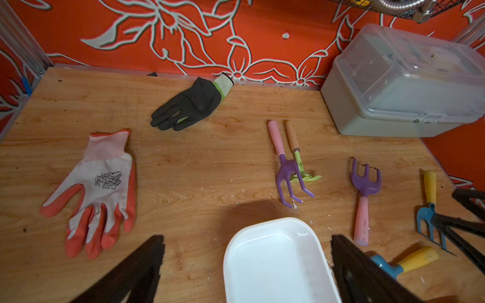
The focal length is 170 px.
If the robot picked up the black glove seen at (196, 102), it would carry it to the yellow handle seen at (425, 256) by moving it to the right in the frame.
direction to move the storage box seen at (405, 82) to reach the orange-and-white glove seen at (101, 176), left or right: left
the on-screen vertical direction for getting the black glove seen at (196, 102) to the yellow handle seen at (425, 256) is down
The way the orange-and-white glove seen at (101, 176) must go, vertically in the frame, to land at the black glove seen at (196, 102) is up.
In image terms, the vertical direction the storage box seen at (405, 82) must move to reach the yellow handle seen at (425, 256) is down.
